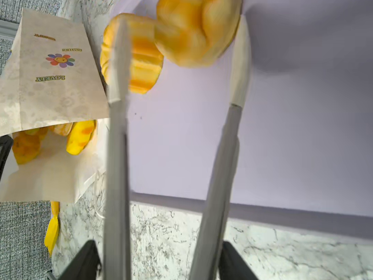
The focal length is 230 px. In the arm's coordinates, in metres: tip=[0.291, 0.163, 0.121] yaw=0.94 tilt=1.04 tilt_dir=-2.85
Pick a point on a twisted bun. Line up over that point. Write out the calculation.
Twisted bun: pixel (198, 11)
Where the gripper would land: (283, 210)
Gap right in the picture ≈ -0.032 m
Gap up in the picture ≈ 0.133 m
Picture right, in the arm's axes = (cos(yaw), sin(yaw)) = (cos(0.94), sin(0.94)) = (0.590, 0.808)
Picture up, in the arm's axes = (-sin(yaw), cos(yaw)) = (-0.808, 0.590)
Move = gap right * picture right + gap up * picture up = -0.032 * (0.590, 0.808) + 0.133 * (-0.808, 0.590) = (-0.126, 0.053) m
Target = tip + move = (0.291, 0.163) + (-0.126, 0.053) = (0.165, 0.216) m
Length of the move = sqrt((-0.126)^2 + 0.053^2) = 0.137 m
Lined up before moving (within 0.02 m)? 0.137 >= 0.02, so no
